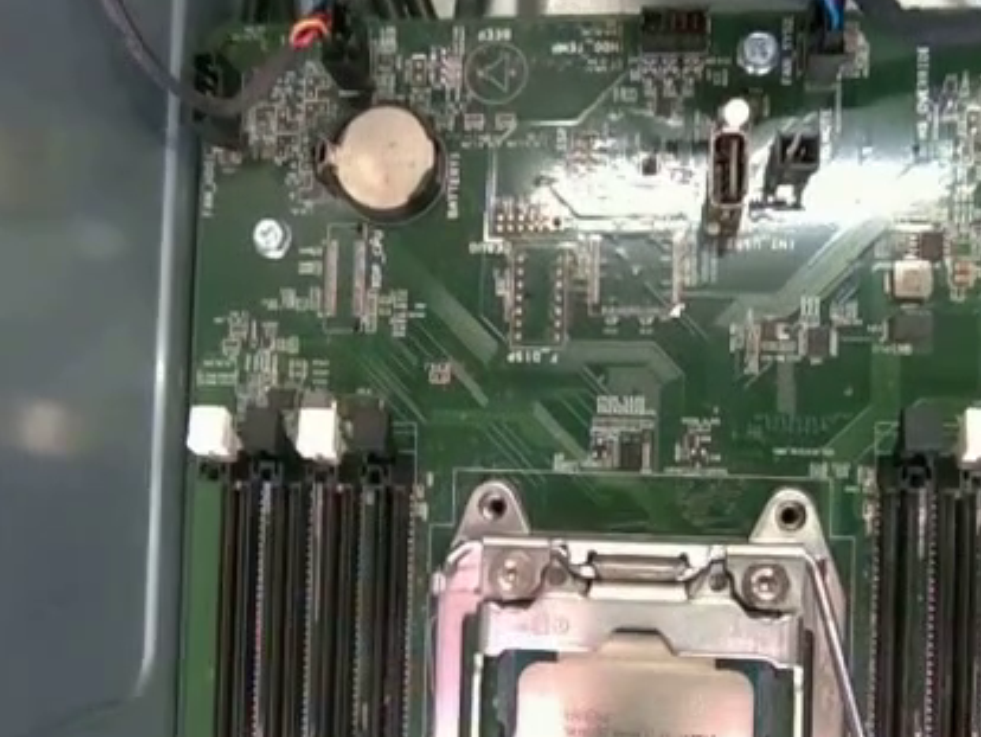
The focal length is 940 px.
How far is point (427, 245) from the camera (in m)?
0.184
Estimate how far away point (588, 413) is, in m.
0.180
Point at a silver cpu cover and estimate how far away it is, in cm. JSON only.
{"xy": [619, 671], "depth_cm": 17.0}
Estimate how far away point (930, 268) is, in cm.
17.2
